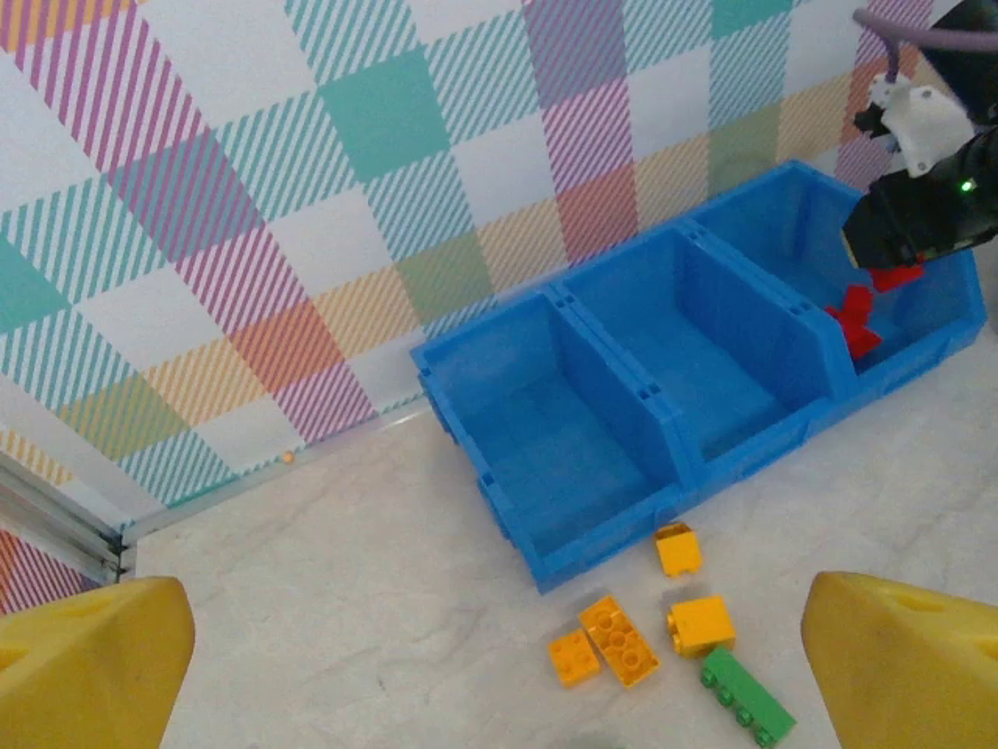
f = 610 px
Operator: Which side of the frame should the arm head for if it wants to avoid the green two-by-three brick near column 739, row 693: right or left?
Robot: Left
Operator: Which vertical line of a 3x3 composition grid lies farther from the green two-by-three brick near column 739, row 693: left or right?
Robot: Left
